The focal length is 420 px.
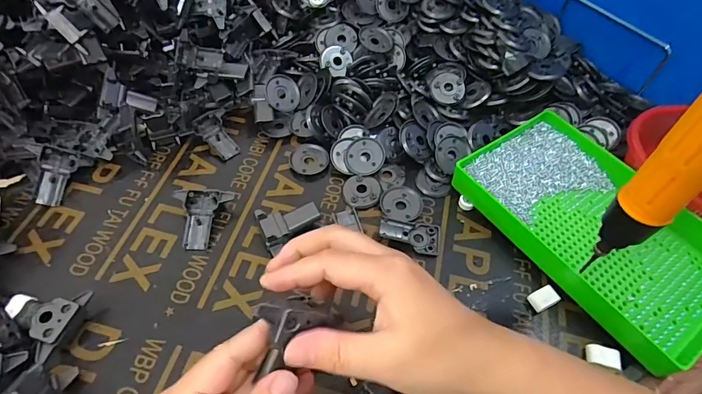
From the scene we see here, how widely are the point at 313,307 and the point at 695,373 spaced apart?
12.82 inches

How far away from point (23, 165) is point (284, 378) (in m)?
0.38

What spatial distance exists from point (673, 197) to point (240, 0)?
1.577ft

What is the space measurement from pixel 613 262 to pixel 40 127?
597mm

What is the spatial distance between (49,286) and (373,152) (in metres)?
0.33

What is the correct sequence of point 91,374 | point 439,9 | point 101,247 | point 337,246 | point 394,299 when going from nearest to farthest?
point 394,299, point 337,246, point 91,374, point 101,247, point 439,9

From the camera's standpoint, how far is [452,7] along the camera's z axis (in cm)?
51.4

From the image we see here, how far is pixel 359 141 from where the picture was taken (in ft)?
1.51

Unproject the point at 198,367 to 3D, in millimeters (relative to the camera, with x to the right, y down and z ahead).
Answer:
(-85, 95, 235)

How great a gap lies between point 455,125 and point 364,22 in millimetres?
188

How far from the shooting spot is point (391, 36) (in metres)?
0.53

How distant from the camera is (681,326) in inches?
14.13

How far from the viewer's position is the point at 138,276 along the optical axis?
1.248ft

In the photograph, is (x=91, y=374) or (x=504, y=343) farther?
(x=91, y=374)

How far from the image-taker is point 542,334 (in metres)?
0.36

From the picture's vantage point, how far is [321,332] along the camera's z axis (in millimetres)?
234

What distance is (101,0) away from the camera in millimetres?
459

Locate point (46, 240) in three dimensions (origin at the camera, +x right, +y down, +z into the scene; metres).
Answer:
(-0.287, 0.041, 0.396)

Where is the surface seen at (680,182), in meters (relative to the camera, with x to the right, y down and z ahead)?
(0.185, -0.008, 0.236)

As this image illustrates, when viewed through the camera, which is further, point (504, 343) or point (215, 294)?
point (215, 294)

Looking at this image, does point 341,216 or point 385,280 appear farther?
point 341,216

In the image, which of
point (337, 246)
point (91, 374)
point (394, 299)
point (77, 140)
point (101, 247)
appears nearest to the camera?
point (394, 299)

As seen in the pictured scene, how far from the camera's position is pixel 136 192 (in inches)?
17.07
